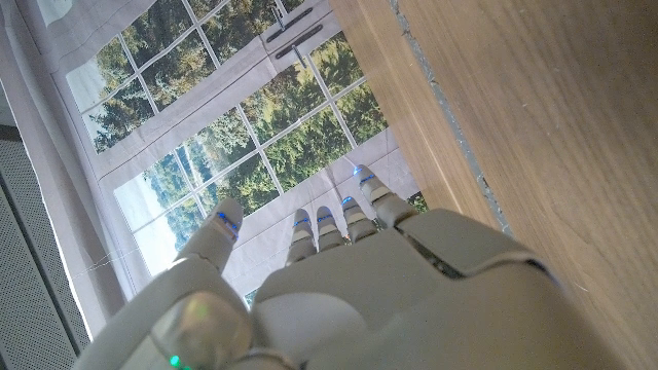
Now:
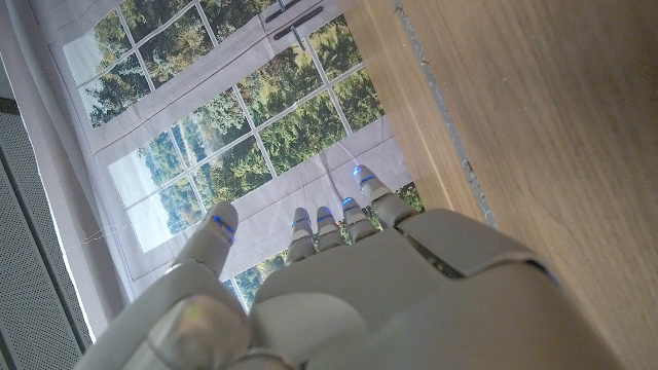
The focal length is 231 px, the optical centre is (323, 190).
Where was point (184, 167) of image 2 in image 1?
[190, 187]
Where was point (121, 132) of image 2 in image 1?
[126, 156]
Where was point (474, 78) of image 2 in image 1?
[490, 101]
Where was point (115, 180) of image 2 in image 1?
[121, 204]
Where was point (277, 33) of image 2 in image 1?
[278, 52]
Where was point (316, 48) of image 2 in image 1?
[317, 65]
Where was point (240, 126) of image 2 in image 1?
[245, 145]
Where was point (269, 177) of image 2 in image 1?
[276, 194]
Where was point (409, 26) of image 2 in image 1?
[417, 47]
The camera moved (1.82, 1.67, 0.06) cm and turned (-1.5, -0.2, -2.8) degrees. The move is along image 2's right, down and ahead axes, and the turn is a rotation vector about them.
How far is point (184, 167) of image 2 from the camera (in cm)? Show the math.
Same point in image 1: (190, 187)
Lens distortion: small
Without the rotation = (190, 187) rotated by (1.5, 0.2, 2.8) degrees = (191, 174)
Shift in x = 191 - 184 = 7 px, too small to triangulate
Depth ≈ 56.7 cm
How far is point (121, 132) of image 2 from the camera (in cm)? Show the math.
Same point in image 1: (126, 156)
Lens distortion: small
Without the rotation = (126, 156) rotated by (1.5, 0.2, 2.8) degrees = (129, 140)
Shift in x = 129 - 121 = 8 px, too small to triangulate
Depth ≈ 59.3 cm
